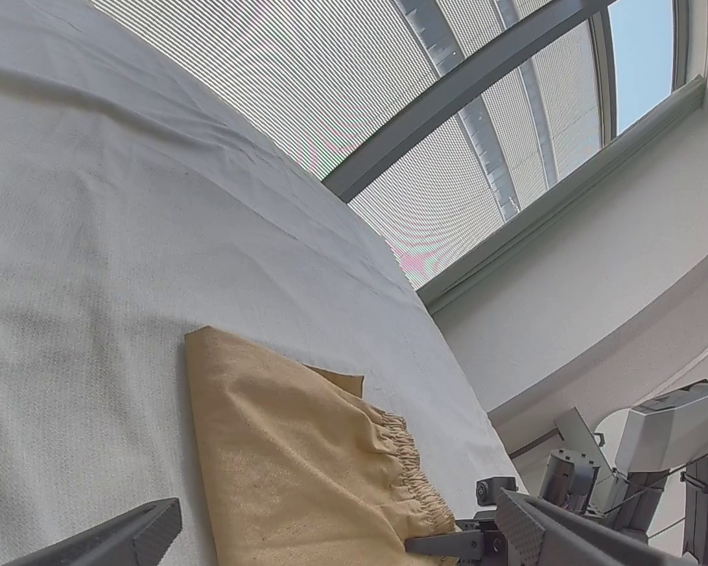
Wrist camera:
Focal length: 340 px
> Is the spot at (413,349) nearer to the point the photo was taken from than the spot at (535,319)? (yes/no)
Yes.
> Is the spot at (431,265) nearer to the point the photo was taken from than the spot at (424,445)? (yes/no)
No.
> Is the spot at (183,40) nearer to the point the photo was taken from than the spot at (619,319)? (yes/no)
Yes.
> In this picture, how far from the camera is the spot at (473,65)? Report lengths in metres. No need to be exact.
That's 1.3 metres.
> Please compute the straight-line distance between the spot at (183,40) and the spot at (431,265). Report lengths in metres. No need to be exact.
1.7 metres or so.
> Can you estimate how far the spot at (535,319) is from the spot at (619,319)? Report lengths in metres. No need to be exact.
That's roughly 0.5 metres.
